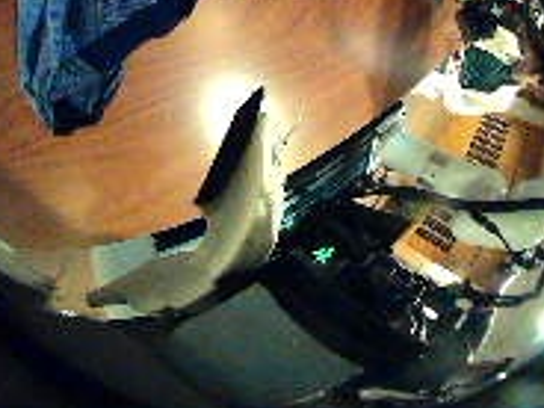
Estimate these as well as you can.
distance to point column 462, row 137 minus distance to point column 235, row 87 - 392.8 cm
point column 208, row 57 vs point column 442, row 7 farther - point column 442, row 7
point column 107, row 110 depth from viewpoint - 12.0 cm
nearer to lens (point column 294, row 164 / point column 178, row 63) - point column 178, row 63
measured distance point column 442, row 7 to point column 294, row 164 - 38.4 cm
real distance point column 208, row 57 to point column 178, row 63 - 1.9 cm
